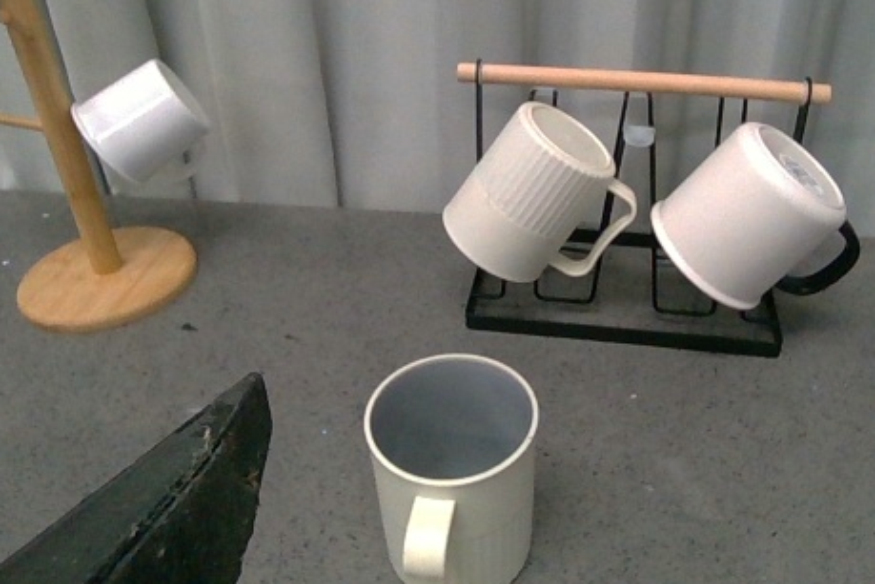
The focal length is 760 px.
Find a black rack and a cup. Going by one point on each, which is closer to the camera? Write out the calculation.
Black rack: pixel (628, 310), depth ≈ 57.6 cm
Cup: pixel (454, 491), depth ≈ 32.2 cm
Comparison: 32.2 < 57.6
Answer: cup
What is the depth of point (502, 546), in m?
0.358
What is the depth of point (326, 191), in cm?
71.3
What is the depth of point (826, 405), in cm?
49.2
